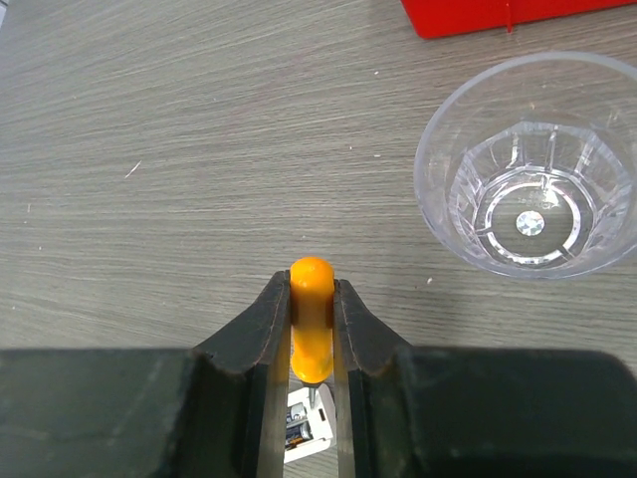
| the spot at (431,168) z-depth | 15.9 cm. |
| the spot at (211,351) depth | 7.7 cm. |
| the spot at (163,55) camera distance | 40.1 cm. |
